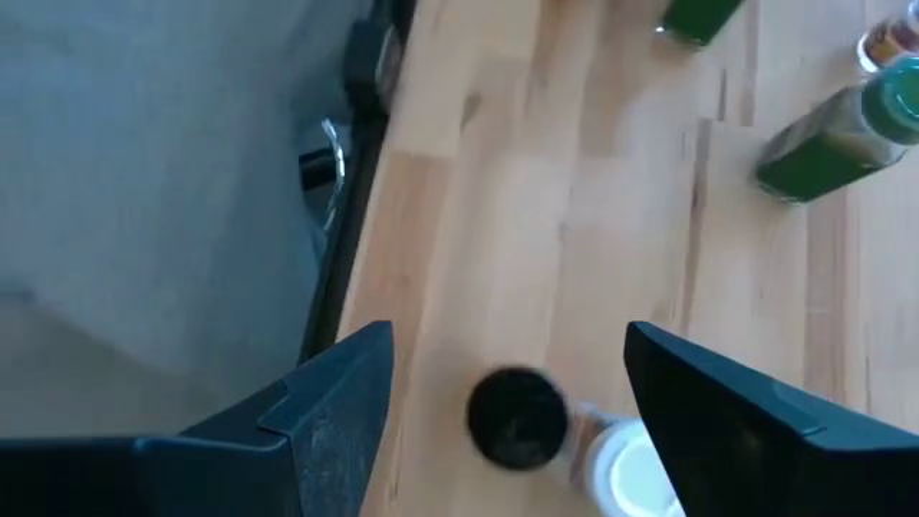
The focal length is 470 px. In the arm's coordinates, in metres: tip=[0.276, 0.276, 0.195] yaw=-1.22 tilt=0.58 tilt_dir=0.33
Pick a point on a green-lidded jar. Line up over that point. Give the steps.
Green-lidded jar: pixel (856, 134)
Going straight down, the gripper lands at: (480, 355)
Offset right in the image ≈ 0.208 m
Offset up in the image ≈ 0.119 m
Image right, in the arm's axes = (cos(yaw), sin(yaw)) = (cos(-1.22), sin(-1.22)) = (0.344, -0.939)
Image up, in the arm's axes = (-sin(yaw), cos(yaw)) = (0.939, 0.344)
Move = offset right * image right + offset up * image up = 0.208 * (0.344, -0.939) + 0.119 * (0.939, 0.344) = (0.183, -0.154) m
Goal = tip + move = (0.276, 0.276) + (0.183, -0.154) = (0.459, 0.122) m
Distance to move = sqrt(0.183^2 + (-0.154)^2) = 0.239 m
Lined up before moving (within 0.02 m)? 0.239 >= 0.02, so no
